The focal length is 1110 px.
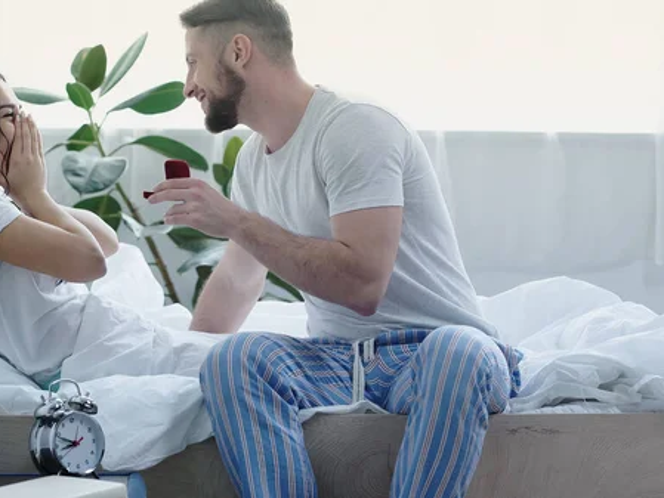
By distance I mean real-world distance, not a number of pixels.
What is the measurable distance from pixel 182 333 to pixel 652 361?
85 centimetres

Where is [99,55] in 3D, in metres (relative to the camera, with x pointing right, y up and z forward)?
(-0.69, 0.58, 3.30)

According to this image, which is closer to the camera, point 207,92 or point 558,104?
point 207,92

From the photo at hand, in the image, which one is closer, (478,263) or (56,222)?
(56,222)

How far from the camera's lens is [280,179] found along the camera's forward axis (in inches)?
79.5

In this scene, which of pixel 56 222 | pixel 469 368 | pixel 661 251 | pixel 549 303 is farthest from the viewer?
pixel 661 251

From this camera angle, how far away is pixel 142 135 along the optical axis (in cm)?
361

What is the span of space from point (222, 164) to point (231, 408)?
1.84m

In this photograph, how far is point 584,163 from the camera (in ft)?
11.8

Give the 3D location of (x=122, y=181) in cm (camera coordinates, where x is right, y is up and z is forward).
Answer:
(-69, 22, 364)

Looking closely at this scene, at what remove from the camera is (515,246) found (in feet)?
11.9

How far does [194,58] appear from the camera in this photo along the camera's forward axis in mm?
2112

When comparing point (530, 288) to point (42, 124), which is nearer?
point (530, 288)

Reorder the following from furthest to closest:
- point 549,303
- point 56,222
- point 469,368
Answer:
point 549,303 → point 56,222 → point 469,368

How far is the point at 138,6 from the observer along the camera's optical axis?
12.0 ft

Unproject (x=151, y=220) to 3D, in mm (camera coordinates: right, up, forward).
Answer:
(-597, 93, 3659)

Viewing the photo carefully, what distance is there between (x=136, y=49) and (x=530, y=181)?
4.32 ft

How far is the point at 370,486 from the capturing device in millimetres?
1775

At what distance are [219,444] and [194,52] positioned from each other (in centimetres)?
80

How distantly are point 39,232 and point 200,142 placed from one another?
180 centimetres

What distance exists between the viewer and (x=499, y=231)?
3621mm

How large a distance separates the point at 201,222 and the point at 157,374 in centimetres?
30

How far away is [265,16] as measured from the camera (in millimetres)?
2094
